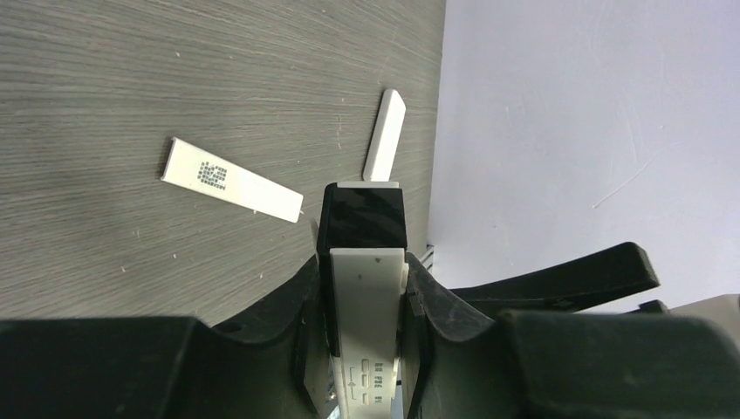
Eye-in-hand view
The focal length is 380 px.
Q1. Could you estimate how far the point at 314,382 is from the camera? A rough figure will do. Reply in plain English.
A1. The camera sees the point at 314,382 at a depth of 0.09 m.

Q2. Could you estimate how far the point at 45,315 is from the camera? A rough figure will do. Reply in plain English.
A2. The camera sees the point at 45,315 at a depth of 0.19 m.

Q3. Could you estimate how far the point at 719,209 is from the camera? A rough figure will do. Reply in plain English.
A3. The camera sees the point at 719,209 at a depth of 0.62 m.

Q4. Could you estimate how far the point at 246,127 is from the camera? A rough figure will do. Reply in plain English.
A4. The camera sees the point at 246,127 at a depth of 0.30 m.

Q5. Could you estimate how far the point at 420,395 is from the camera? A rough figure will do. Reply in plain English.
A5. The camera sees the point at 420,395 at a depth of 0.07 m.

